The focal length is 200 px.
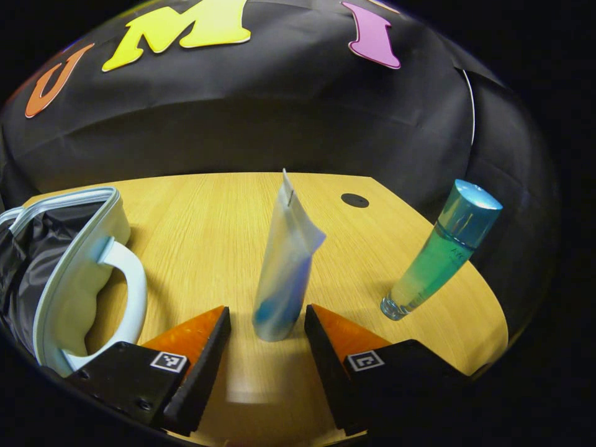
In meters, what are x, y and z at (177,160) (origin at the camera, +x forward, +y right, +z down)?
(0.333, -0.245, -0.152)

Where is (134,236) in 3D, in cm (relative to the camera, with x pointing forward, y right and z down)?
(19.4, -21.4, 2.0)

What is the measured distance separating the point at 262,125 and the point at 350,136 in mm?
199

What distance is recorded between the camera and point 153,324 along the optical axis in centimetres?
11.2

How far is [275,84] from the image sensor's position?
29.0 centimetres

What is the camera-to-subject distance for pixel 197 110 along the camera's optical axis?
27.8cm

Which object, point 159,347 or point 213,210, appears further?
point 213,210

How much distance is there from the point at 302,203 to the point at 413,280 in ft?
0.729

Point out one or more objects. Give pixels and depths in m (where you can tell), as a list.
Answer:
- open white suitcase [62,273]
- blue cap [469,213]
- wooden table [211,223]: 0.242 m

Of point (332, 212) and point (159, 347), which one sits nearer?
point (159, 347)

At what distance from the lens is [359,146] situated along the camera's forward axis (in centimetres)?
42.4

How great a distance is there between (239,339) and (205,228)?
0.536 feet

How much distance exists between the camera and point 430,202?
22.36 inches

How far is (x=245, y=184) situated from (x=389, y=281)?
0.975 ft

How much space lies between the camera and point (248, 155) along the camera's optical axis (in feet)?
1.235

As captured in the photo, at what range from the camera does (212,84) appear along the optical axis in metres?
0.253

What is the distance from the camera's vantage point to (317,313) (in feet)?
0.411
